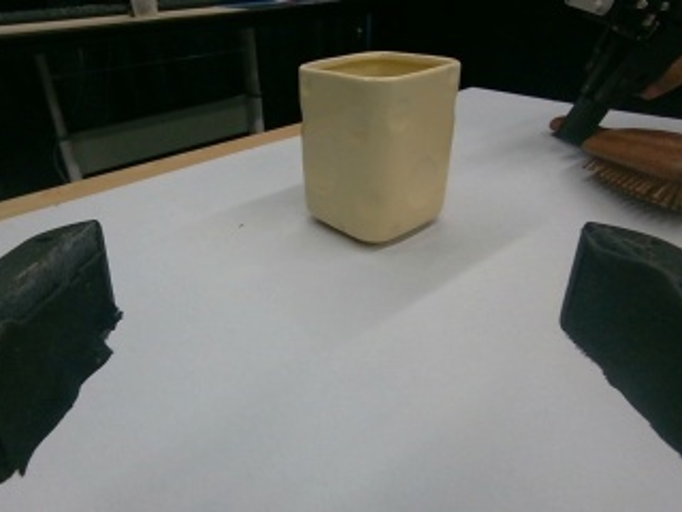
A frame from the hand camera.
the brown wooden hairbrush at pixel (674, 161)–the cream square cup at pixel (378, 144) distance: 0.22 m
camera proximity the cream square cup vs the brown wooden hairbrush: the cream square cup
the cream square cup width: 0.10 m
